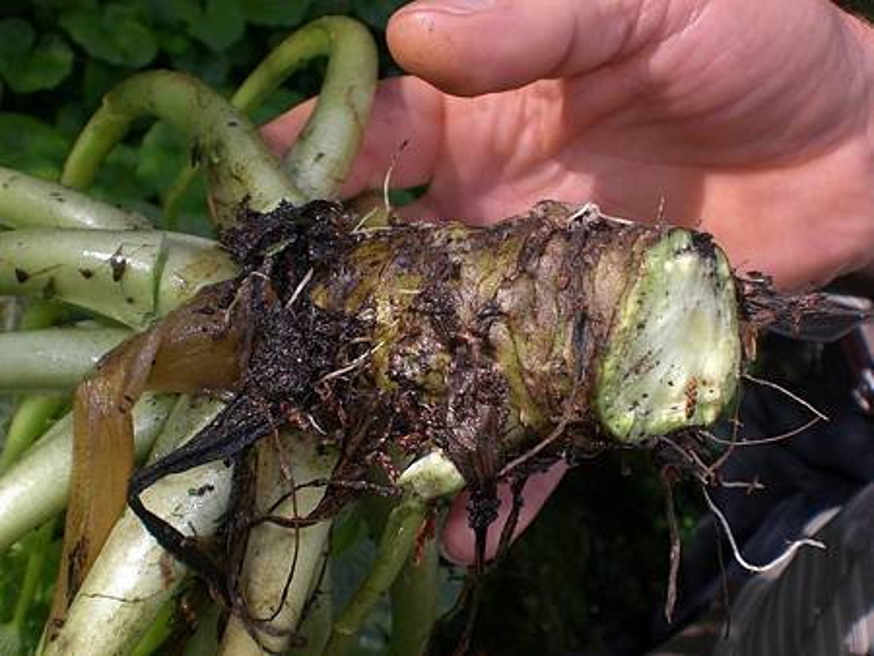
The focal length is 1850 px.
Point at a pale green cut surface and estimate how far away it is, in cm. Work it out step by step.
Location: (671, 344)
Opposite edges: (639, 441), (702, 245)
Apparent size = sqrt((702 - 639)^2 + (441 - 245)^2) = 206 px
True size: about 4.8 cm
Depth = focal length * true size / apparent size = 1850 * 4.8 / 206 = 43.1 cm
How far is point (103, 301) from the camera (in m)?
0.48
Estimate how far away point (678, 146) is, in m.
0.57
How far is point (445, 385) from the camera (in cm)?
44.4
